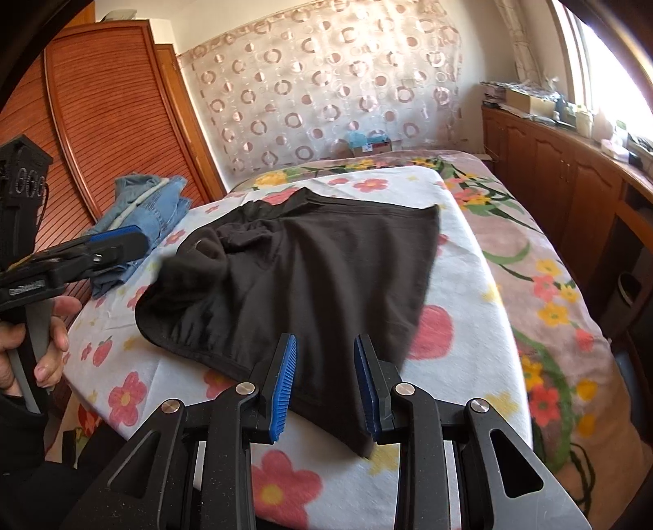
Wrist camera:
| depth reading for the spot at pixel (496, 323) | 0.16 m |
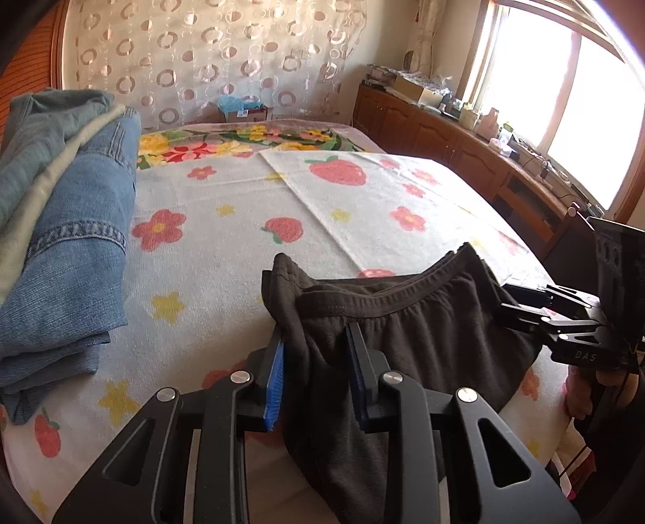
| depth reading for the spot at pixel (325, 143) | 1.06 m |
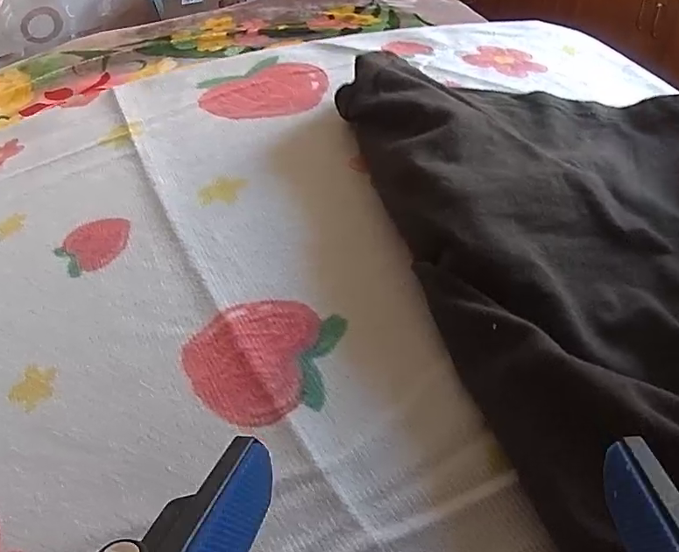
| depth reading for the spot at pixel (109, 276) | 0.20 m |
